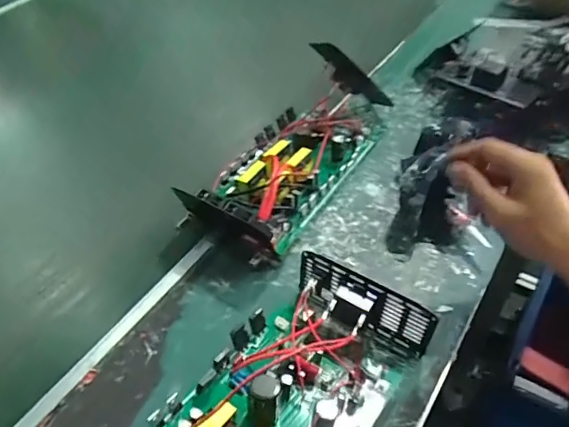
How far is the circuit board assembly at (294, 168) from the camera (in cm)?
57.3
